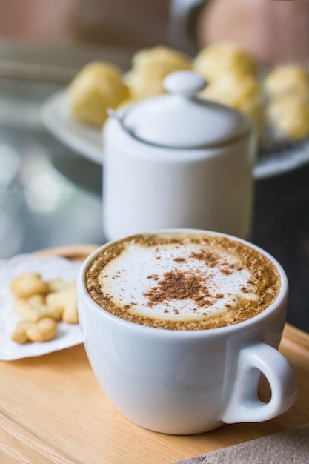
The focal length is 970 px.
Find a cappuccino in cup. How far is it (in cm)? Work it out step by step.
Pixel: (187, 328)
Edges: (86, 260), (292, 402)
Span in the image = √((292 - 86)² + (402 - 260)²) = 250 px
True span ≈ 11.8 cm
Depth = focal length × true span / span in the image = 970 × 11.8 / 250 = 45.8 cm
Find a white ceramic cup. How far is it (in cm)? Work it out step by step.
Pixel: (188, 366)
Edges: (87, 354), (295, 379)
Span in the image = √((295 - 87)² + (379 - 354)²) = 209 px
True span ≈ 9.7 cm
Depth = focal length × true span / span in the image = 970 × 9.7 / 209 = 45.0 cm
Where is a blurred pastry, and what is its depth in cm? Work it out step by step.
Pixel: (154, 70)
Edges: (129, 87), (181, 52)
Span in the image = √((181 - 129)² + (87 - 52)²) = 63 px
True span ≈ 4.9 cm
Depth = focal length × true span / span in the image = 970 × 4.9 / 63 = 75.4 cm
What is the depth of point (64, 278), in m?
0.59
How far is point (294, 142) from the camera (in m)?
0.73
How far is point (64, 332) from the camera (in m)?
0.54
